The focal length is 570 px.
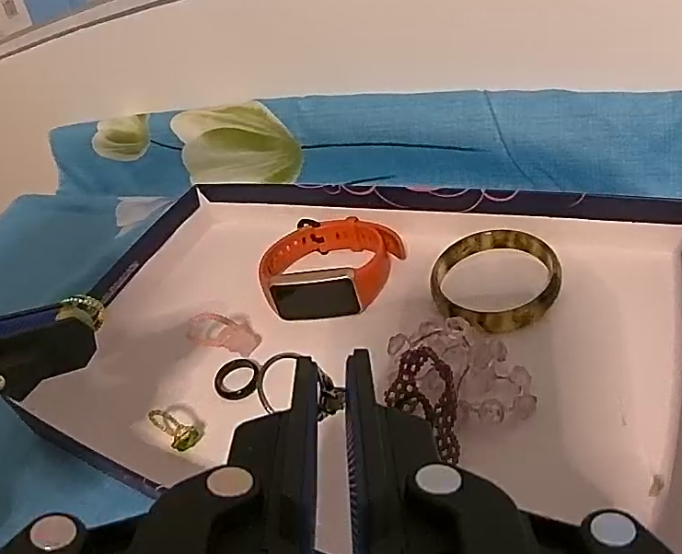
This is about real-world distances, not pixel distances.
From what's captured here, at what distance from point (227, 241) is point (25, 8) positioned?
1.211ft

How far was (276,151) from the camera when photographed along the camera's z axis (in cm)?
40.5

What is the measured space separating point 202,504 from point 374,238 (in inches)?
8.95

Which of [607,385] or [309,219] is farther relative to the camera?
[309,219]

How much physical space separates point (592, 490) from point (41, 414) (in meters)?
0.261

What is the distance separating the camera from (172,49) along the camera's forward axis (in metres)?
0.417

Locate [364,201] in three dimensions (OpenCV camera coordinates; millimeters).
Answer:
(13, -41, 305)

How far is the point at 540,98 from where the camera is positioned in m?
0.304

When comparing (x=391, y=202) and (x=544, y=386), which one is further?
(x=391, y=202)

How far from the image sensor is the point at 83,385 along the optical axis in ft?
0.909

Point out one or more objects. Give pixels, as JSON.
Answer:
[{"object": "small green-stone ring", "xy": [177, 425]}, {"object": "thin silver ring", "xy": [271, 380]}]

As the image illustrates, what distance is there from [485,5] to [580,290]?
0.171 m

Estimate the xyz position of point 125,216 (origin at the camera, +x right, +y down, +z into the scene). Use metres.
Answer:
(-0.169, -0.046, 0.419)

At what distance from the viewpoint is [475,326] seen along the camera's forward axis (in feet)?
0.782

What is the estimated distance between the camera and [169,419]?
0.244 m

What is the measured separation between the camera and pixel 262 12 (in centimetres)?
35.9

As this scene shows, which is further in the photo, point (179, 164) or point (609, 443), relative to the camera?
point (179, 164)

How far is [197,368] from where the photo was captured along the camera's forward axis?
10.65 inches
